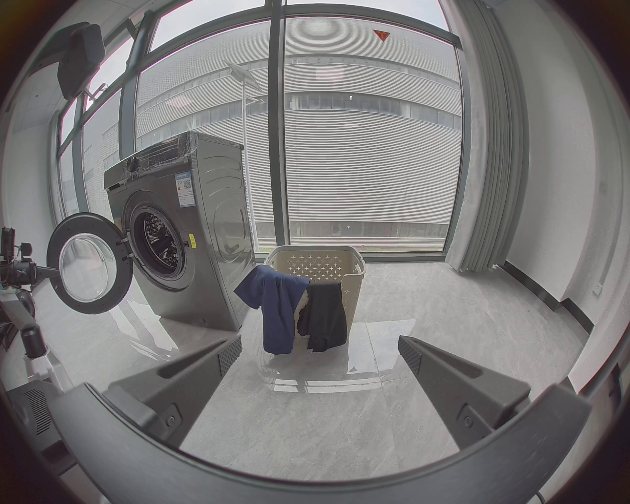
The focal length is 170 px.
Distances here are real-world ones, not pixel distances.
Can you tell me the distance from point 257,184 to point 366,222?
0.873 metres

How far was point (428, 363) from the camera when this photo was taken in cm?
6.7

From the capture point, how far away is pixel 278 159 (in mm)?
969

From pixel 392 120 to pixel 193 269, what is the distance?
4.889ft

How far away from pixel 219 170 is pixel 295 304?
578mm

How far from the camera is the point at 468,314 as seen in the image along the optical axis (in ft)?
2.468

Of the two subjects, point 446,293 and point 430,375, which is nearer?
point 430,375

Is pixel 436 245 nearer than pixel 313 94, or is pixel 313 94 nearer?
pixel 313 94

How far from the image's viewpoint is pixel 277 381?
1.741ft

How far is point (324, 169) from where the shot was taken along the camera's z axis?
114.0 cm

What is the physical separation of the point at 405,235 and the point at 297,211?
924 mm

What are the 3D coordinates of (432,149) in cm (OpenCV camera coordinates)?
(90.9, -79.0, 104.0)

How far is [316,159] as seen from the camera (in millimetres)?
1110

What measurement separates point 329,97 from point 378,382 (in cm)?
159.6

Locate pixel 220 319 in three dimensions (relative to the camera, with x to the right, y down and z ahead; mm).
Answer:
(-428, 307, 681)

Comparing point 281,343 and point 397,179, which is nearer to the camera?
point 281,343

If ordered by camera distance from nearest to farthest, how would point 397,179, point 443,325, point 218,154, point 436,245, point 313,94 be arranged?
point 218,154
point 443,325
point 313,94
point 397,179
point 436,245

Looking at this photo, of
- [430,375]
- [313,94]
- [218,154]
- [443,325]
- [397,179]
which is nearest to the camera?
[430,375]

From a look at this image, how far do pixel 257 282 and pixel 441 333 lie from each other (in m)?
0.883

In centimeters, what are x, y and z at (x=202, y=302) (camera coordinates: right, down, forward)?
(-49.4, 22.3, 64.3)

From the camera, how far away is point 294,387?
1.687 ft

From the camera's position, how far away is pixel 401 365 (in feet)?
1.855

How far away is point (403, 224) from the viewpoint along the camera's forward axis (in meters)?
1.311
